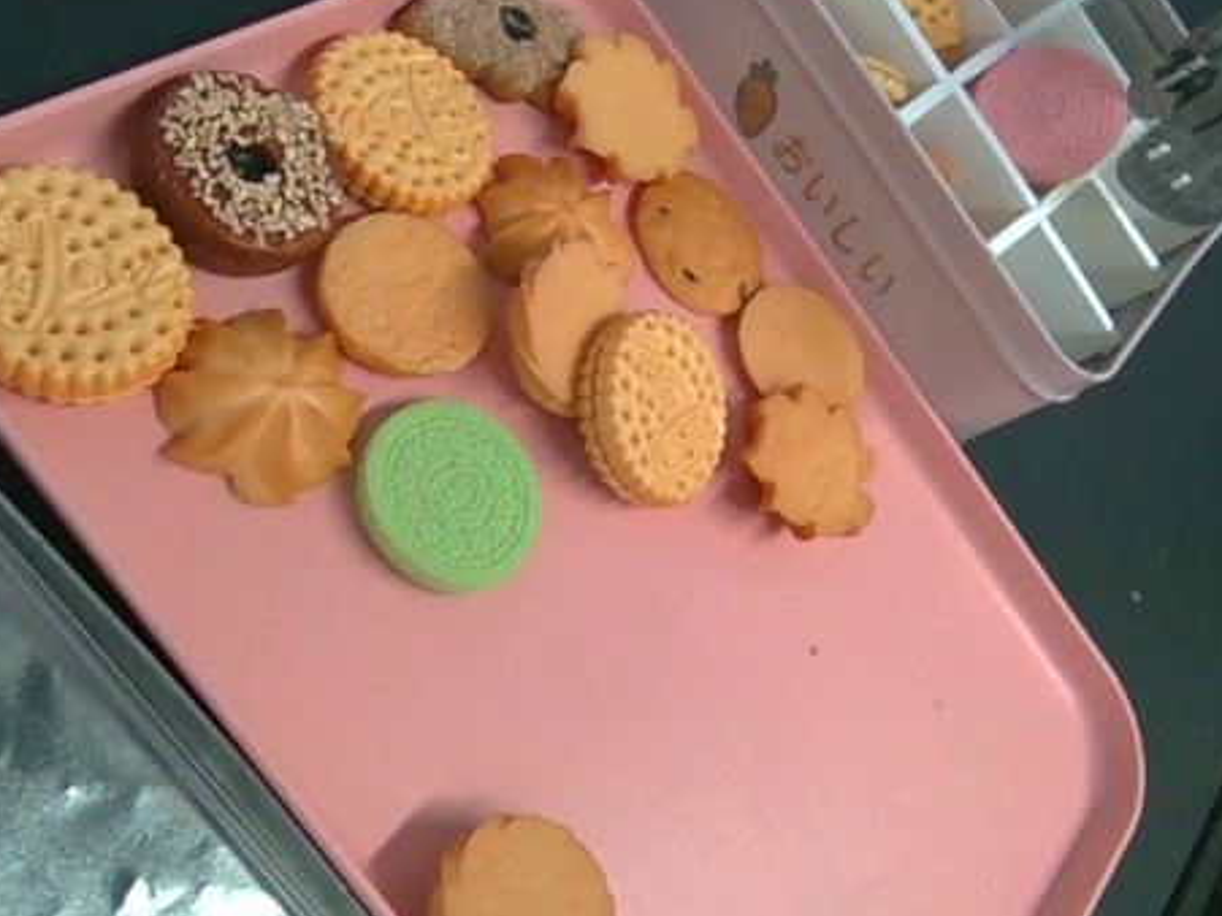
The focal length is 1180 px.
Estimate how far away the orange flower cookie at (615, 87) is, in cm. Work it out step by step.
Real size ≈ 4.0 cm
Opposite edges: (596, 35), (650, 177)
Size in the image = √((650 - 596)² + (177 - 35)²) = 152 px
Distance = focal length · real size / size in the image = 1180 · 4.0 / 152 = 31.1 cm
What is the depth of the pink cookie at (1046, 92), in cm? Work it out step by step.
Real size ≈ 4.3 cm
Opposite edges: (1020, 52), (1096, 167)
Size in the image = √((1096 - 1020)² + (167 - 52)²) = 138 px
Distance = focal length · real size / size in the image = 1180 · 4.3 / 138 = 36.8 cm
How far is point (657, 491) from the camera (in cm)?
28.0
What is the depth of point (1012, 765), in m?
0.332
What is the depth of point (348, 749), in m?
0.236
